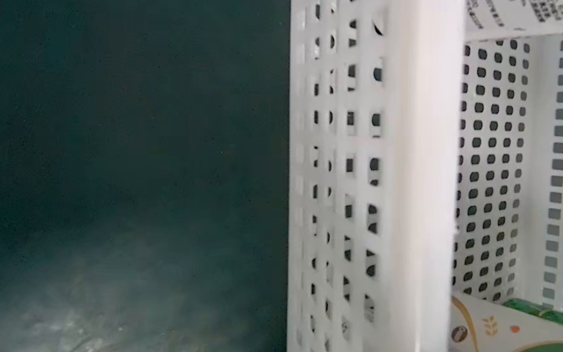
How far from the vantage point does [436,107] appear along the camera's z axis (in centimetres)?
6.1

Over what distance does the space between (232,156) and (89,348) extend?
6.9 cm

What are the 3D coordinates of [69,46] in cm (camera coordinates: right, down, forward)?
(-5.5, -3.3, 13.6)

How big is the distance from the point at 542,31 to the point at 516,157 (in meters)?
0.147

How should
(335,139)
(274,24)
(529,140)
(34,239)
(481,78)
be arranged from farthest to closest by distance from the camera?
(529,140) > (481,78) > (274,24) > (34,239) > (335,139)

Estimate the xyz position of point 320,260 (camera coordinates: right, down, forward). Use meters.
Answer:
(0.013, 0.024, 0.131)

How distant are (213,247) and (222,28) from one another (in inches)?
2.75

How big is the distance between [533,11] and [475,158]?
0.124 meters

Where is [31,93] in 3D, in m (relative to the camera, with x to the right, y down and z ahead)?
(-0.062, -0.020, 0.133)

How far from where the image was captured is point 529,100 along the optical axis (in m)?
0.249

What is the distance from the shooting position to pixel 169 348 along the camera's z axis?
0.157 metres

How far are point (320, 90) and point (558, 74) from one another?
0.200 meters

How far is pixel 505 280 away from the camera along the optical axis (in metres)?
0.254

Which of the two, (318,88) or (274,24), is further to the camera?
(274,24)

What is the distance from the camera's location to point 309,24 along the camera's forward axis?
140mm

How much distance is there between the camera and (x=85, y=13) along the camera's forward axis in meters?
0.137

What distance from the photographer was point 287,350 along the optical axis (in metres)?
0.176

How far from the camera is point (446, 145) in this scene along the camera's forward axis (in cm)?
6.2

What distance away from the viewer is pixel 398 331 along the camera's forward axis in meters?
0.065

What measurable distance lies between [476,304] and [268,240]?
0.340ft

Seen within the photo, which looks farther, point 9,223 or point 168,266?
point 168,266

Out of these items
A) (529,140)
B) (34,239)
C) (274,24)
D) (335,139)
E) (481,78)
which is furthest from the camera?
(529,140)

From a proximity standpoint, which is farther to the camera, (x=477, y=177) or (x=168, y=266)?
(x=477, y=177)
